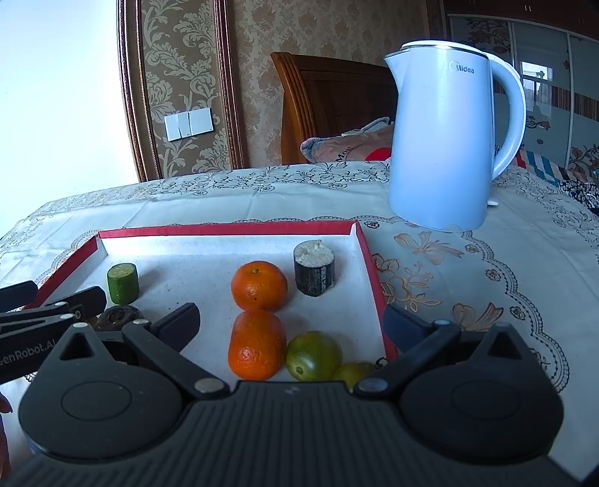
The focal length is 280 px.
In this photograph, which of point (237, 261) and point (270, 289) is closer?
point (270, 289)

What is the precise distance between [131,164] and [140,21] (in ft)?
1.643

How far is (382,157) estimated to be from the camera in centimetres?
95.2

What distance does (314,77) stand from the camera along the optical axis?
1.122 metres

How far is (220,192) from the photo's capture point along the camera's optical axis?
1.539 ft

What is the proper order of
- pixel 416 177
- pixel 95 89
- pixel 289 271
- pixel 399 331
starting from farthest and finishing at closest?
pixel 95 89 → pixel 416 177 → pixel 289 271 → pixel 399 331

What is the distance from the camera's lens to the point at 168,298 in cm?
23.7

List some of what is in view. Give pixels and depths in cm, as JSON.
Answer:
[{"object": "dark bark-sided cylinder", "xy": [315, 268], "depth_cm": 21.6}, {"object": "pale blue plastic kettle", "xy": [449, 142], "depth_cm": 27.3}, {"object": "green cylinder", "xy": [122, 283], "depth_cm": 22.3}, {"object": "shallow red-rimmed white tray", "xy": [232, 229], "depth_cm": 28.4}, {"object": "table", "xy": [468, 270], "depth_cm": 23.6}]

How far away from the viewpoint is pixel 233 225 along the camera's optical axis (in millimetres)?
284

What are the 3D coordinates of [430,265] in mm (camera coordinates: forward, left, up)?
(250, -138, -28)

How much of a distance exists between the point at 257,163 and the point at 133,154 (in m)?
0.546

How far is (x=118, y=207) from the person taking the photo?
46.4 centimetres

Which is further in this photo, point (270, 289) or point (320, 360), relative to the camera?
point (270, 289)

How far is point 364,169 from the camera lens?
1.731 ft

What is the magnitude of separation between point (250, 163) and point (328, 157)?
0.346 meters

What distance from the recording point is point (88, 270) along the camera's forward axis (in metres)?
0.271

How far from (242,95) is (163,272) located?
0.972 m

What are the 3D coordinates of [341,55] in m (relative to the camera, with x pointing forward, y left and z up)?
(1.304, -0.282, 1.009)
